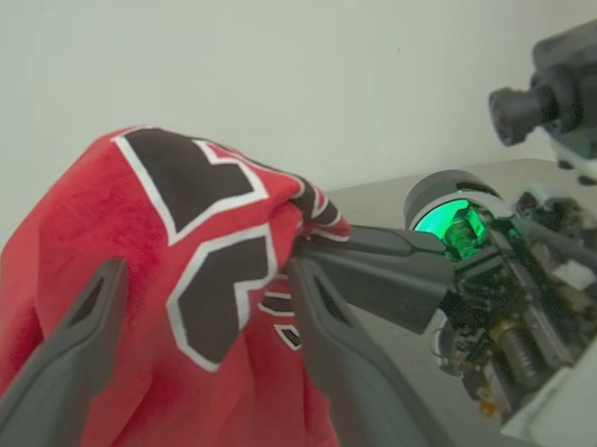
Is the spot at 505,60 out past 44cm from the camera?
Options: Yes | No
Yes
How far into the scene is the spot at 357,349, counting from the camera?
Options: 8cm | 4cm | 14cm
8cm
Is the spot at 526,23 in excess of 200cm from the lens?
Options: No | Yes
No
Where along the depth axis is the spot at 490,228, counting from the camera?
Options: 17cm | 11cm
17cm
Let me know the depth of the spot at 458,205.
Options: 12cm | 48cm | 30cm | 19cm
19cm
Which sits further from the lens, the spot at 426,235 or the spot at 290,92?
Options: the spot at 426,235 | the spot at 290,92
the spot at 290,92
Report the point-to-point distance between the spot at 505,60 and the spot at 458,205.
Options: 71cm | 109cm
109cm
